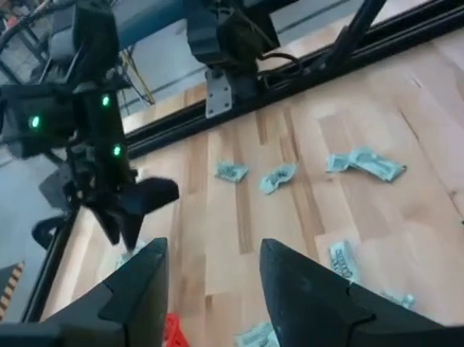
The forward offset of the red latticed basket at (175, 344) from the gripper's fingertips along the gripper's pointing direction is 16 cm.
